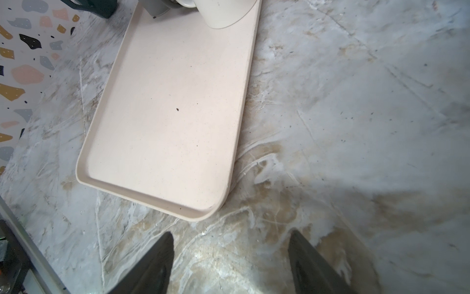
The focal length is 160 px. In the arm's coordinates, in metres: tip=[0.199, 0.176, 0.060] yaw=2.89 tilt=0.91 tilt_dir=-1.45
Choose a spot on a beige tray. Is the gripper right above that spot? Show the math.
Beige tray: at (157, 155)
Spot straight below the gripper: (257, 232)
Error right in the picture ≈ -0.124 m
Error up in the picture ≈ 0.076 m
Picture right, in the arm's axes = (cos(yaw), sin(yaw)) = (cos(2.89), sin(2.89)) = (-0.969, 0.249)
Picture up, in the arm's axes = (-sin(yaw), cos(yaw)) = (-0.249, -0.969)
Move = error right * picture right + error up * picture up = -0.124 * (-0.969, 0.249) + 0.076 * (-0.249, -0.969) = (0.101, -0.105) m
Goal = tip + move = (0.199, 0.176) + (0.101, -0.105) = (0.300, 0.071) m
Length of the move = sqrt(0.101^2 + (-0.105)^2) = 0.146 m
Lined up (within 0.02 m)? 0.146 >= 0.02, so no
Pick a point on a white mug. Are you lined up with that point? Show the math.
White mug: at (222, 12)
Spot straight below the gripper: (257, 232)
Error right in the picture ≈ -0.025 m
Error up in the picture ≈ 0.229 m
Picture right, in the arm's axes = (cos(yaw), sin(yaw)) = (cos(2.89), sin(2.89)) = (-0.969, 0.249)
Picture up, in the arm's axes = (-sin(yaw), cos(yaw)) = (-0.249, -0.969)
Move = error right * picture right + error up * picture up = -0.025 * (-0.969, 0.249) + 0.229 * (-0.249, -0.969) = (-0.033, -0.228) m
Goal = tip + move = (0.199, 0.176) + (-0.033, -0.228) = (0.166, -0.052) m
Length of the move = sqrt((-0.033)^2 + (-0.228)^2) = 0.230 m
Lined up (within 0.02 m)? 0.230 >= 0.02, so no
